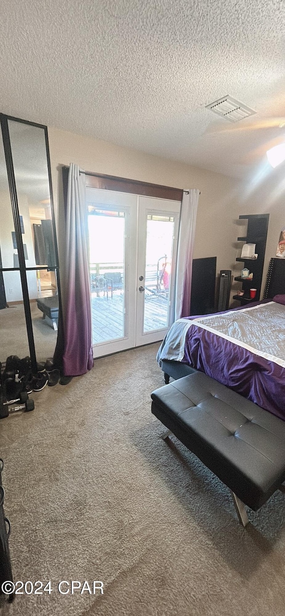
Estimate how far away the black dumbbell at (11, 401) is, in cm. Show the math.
Opposite edges: (3, 403), (28, 395)
True span parallel to the image plane ≈ 23.8 cm
Span in pixels = √((28 - 3)² + (403 - 395)²) = 26 px
Focal length ≈ 250 px
Depth = focal length × true span / span in pixels = 250 × 23.8 / 26 = 228.8 cm
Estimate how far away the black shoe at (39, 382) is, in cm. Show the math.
Opposite edges: (39, 371), (39, 391)
True span parallel to the image plane ≈ 20.7 cm
Span in pixels = 391 - 371 = 20 px
Depth = focal length × true span / span in pixels = 250 × 20.7 / 20 = 258.8 cm
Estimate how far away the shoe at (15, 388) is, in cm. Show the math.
Opposite edges: (11, 378), (11, 400)
True span parallel to the image plane ≈ 19.8 cm
Span in pixels = 400 - 378 = 22 px
Depth = focal length × true span / span in pixels = 250 × 19.8 / 22 = 225.0 cm
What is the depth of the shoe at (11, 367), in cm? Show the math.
Opposite edges: (13, 355), (9, 377)
True span parallel to the image plane ≈ 21.8 cm
Span in pixels = √((13 - 9)² + (377 - 355)²) = 22 px
Depth = focal length × true span / span in pixels = 250 × 21.8 / 22 = 247.7 cm
